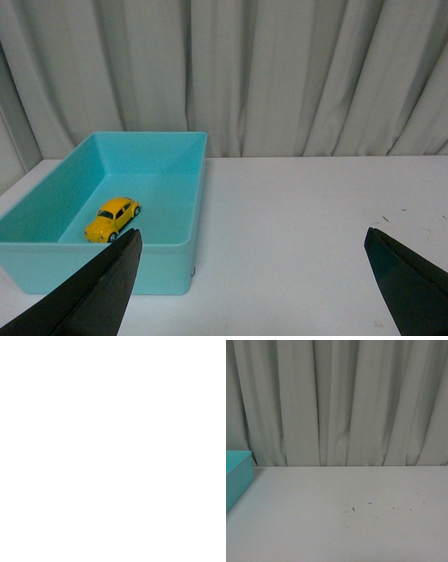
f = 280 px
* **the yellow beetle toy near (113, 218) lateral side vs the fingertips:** Left
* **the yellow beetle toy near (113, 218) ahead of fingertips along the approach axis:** 25.2 centimeters
